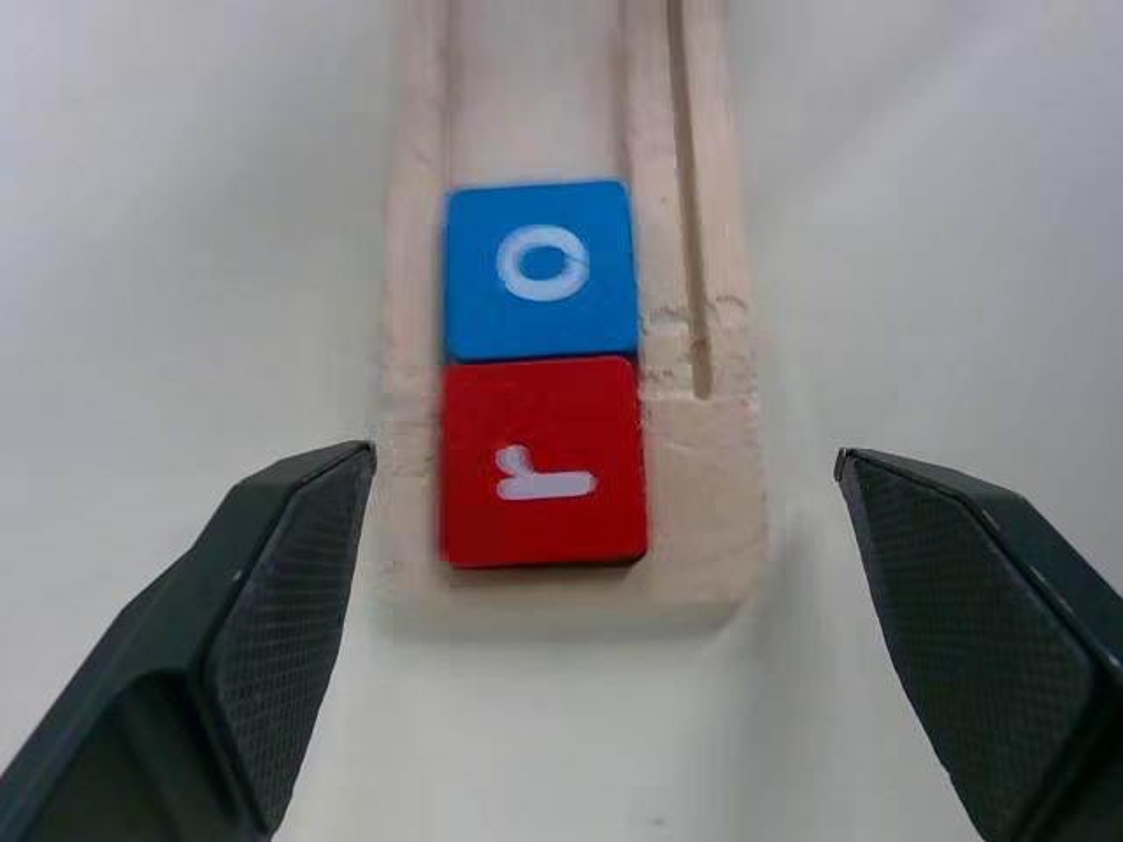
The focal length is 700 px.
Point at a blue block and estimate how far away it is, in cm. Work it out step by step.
Pixel: (539, 272)
Endpoints: (445, 276), (633, 266)
Apparent span = sqrt((633 - 445)**2 + (276 - 266)**2) = 188 px
Actual span ~ 3.2 cm
Distance from the camera = focal length * actual span / apparent span = 700 * 3.2 / 188 = 11.9 cm
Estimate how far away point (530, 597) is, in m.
0.112
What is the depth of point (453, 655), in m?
0.123
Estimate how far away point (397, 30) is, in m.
0.149
